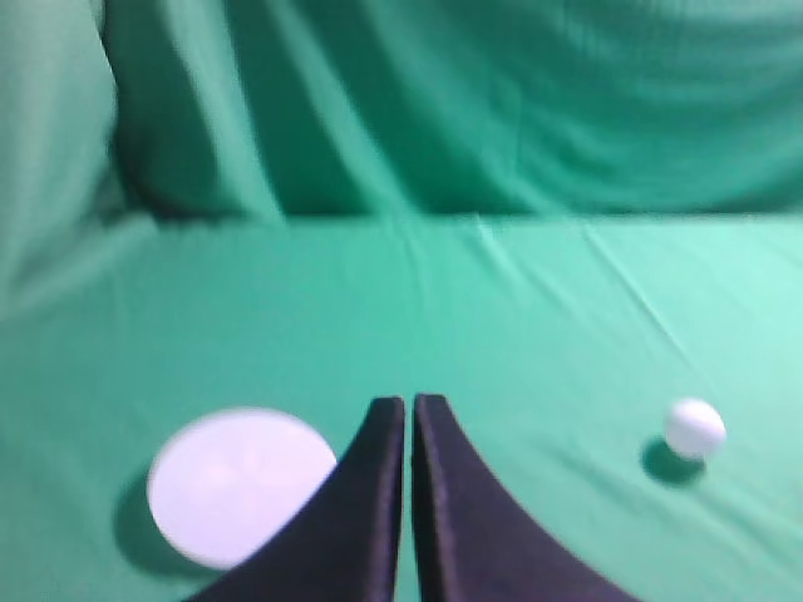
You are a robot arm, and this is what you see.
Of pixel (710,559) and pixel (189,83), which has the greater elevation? pixel (189,83)
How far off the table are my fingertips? 9.4 in
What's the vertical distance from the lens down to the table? 13.0 in
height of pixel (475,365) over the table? 0.0 in
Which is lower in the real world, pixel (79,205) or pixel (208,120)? pixel (79,205)
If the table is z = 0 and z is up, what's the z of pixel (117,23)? 8.6 in
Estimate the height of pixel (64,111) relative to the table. 6.0 in
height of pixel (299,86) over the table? 6.2 in
